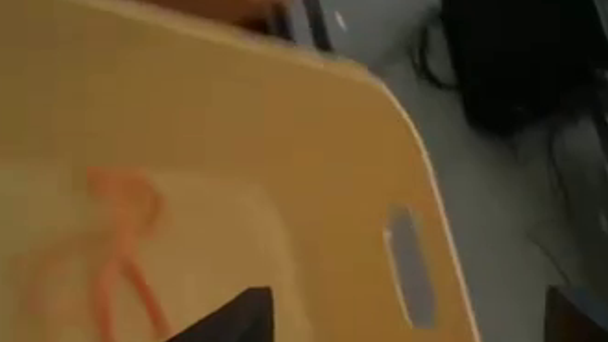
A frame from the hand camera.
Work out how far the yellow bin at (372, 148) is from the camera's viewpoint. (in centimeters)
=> 24.2 cm
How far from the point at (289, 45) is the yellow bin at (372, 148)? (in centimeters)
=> 9.1 cm
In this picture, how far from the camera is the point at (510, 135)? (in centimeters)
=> 234.7 cm
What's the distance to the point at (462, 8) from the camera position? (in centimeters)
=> 224.0 cm
